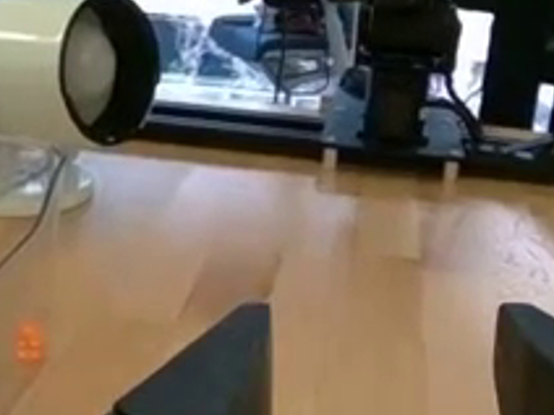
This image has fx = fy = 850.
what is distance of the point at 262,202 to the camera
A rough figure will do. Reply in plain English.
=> Maybe 59 cm.
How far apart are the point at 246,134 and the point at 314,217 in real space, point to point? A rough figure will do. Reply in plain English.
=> Around 14 cm, point to point.
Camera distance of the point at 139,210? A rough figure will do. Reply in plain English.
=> That's 56 cm.
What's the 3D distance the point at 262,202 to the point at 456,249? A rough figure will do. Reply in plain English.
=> Just about 14 cm.
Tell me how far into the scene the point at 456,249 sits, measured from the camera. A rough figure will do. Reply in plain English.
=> Maybe 54 cm.
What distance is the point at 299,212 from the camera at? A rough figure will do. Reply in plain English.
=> Roughly 57 cm.
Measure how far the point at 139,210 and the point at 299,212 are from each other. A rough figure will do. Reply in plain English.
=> Around 11 cm, point to point.
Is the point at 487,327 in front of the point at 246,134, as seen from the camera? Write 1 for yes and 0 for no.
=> 1
